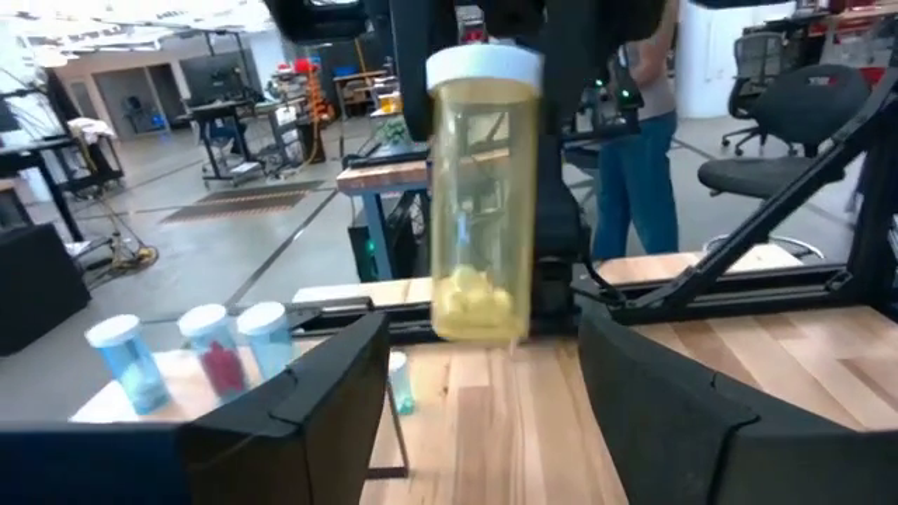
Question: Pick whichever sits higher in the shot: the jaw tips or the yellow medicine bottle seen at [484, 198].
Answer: In the shot, the yellow medicine bottle seen at [484, 198] appears higher than the jaw tips.

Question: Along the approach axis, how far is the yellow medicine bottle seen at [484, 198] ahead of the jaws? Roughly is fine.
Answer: 1 centimetre forward.

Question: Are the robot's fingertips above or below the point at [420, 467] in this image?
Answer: The robot's fingertips appear above the point at [420, 467] in the image.

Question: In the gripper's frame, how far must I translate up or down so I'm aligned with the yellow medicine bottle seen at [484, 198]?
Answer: Shift 31 mm up.

